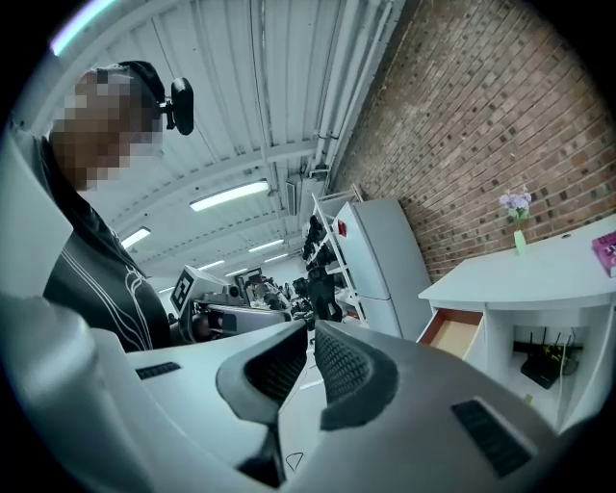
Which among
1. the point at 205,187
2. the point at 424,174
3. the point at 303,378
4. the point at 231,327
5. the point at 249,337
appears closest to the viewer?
the point at 249,337

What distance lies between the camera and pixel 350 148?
183.7 centimetres

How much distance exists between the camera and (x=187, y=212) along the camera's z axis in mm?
2357

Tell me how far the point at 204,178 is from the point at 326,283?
2.318 metres

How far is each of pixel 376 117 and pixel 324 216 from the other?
129.6 centimetres

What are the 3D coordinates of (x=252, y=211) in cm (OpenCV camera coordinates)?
(-131.2, -81.9, 330.7)

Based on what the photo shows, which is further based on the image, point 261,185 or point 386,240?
point 261,185

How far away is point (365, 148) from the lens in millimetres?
1562

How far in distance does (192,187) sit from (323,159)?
2084 mm

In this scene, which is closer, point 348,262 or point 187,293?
point 187,293

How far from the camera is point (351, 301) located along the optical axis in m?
1.668

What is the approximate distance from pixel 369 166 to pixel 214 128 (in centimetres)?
200.2

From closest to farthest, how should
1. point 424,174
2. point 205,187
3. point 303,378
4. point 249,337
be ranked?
point 249,337
point 424,174
point 303,378
point 205,187

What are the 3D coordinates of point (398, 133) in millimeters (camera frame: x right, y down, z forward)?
(872, -1068, 1038)

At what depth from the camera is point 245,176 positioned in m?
2.264

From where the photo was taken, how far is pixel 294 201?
119.11 inches

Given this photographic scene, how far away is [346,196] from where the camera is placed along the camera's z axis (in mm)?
1935

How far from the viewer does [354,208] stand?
1205 millimetres

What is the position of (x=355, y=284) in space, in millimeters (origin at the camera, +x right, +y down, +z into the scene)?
(536, 434, 1535)

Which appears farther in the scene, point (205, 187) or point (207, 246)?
point (207, 246)

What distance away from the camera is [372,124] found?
1.287 metres

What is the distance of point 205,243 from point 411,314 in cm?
432.5

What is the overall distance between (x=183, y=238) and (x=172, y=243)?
1.248ft
